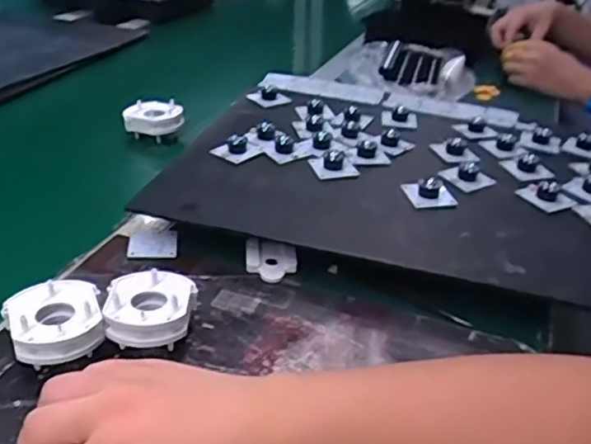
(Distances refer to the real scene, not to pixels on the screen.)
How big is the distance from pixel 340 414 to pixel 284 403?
1.11 inches

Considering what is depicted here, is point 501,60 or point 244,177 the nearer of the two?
point 244,177

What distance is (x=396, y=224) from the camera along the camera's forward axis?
0.56m

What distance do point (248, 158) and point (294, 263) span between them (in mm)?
153

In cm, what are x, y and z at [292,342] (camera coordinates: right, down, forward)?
(-0.3, 9.1, 45.9)

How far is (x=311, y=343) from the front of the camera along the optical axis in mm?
459

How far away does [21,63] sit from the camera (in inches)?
37.55

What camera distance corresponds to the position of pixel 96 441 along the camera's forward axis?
279 mm

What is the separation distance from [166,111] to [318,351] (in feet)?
1.37

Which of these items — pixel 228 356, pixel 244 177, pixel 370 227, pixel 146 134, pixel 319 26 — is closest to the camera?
pixel 228 356

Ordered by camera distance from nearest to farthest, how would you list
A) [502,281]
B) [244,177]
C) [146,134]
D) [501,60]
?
[502,281], [244,177], [146,134], [501,60]

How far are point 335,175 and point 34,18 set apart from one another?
0.86m

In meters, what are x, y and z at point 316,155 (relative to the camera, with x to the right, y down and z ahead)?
(0.022, -0.071, 0.651)

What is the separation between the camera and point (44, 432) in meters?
0.28

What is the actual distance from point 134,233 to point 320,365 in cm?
23.3

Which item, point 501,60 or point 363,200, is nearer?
point 363,200

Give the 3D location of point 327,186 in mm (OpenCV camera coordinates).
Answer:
(32, -35, 601)

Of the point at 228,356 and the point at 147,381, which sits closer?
the point at 147,381

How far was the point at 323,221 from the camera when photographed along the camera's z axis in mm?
543

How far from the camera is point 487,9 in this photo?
1190mm

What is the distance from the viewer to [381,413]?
302 millimetres

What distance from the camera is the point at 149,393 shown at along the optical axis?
11.56 inches
